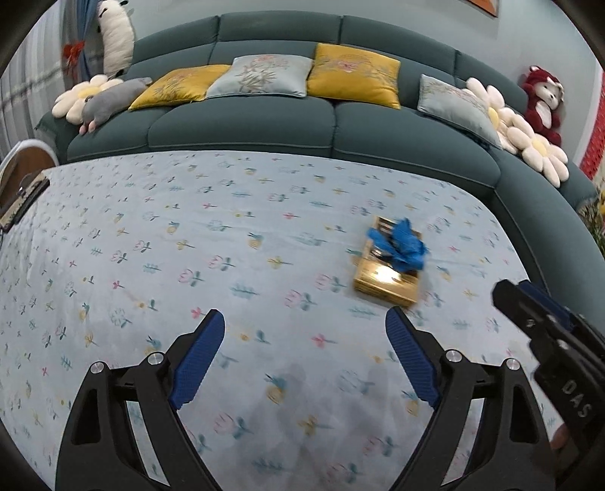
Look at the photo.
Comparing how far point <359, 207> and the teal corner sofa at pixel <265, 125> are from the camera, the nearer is point <359, 207>.
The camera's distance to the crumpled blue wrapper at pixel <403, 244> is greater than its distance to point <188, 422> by 89 millimetres.
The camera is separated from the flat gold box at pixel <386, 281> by 181 millimetres.
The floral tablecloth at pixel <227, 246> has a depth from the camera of 212 millimetres.
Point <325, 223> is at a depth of 242 millimetres.
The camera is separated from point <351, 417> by 118 millimetres.
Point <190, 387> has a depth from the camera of 68 millimetres.
